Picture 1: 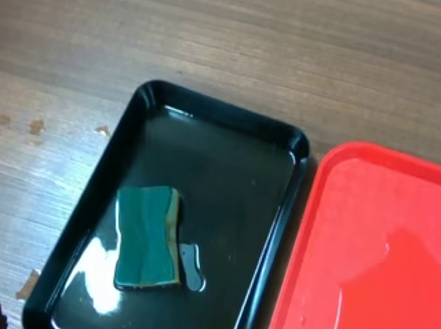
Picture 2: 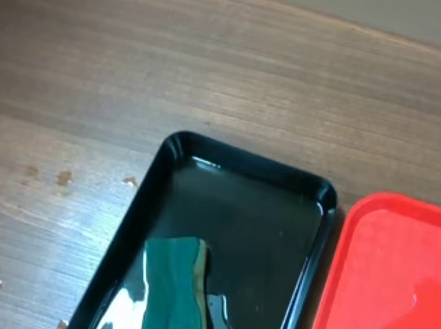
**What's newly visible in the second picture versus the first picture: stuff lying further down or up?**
up

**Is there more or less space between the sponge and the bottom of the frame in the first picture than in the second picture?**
more

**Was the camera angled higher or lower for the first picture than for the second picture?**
lower

